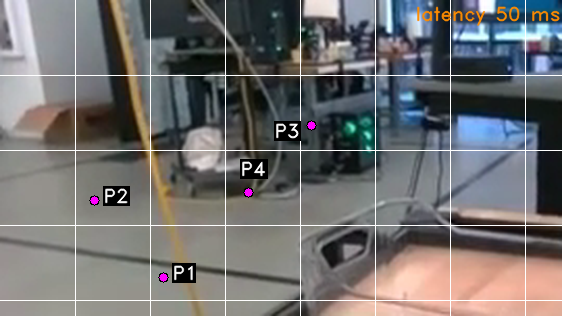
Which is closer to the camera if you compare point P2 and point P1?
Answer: point P1
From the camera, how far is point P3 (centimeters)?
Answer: approx. 492 cm
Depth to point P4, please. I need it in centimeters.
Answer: approx. 471 cm
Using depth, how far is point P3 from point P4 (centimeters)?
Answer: approx. 67 cm
